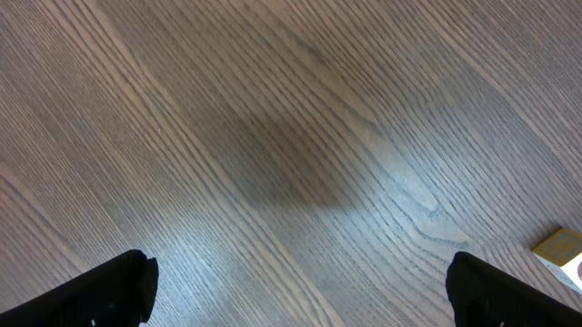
**Question:** What side-to-side motion aligns the claw with the wooden cube? Report lengths in mm. Just the number. Use signs: + is right.
**Answer:** 191

**Question:** After a 200 millimetres push forward along its pointing axis, is the end effector still shy of the wooden cube?
**Answer:** No

